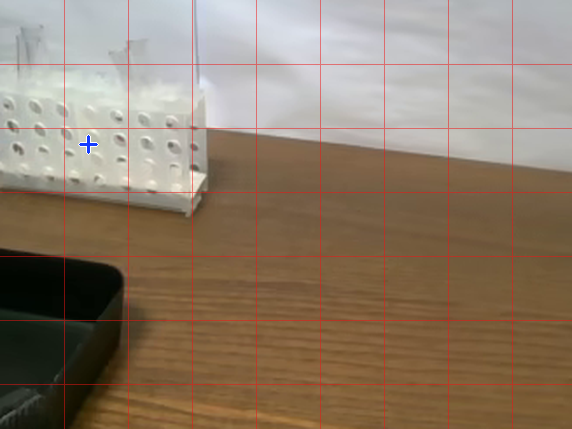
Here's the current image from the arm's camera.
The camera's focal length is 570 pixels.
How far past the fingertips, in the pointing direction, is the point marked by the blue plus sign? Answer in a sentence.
Depth-wise, along the approach, the point marked by the blue plus sign lies in front of the fingers by 37.9 cm.
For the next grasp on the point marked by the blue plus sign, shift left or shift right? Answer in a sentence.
The side of the gripper that the point marked by the blue plus sign is on is the left.
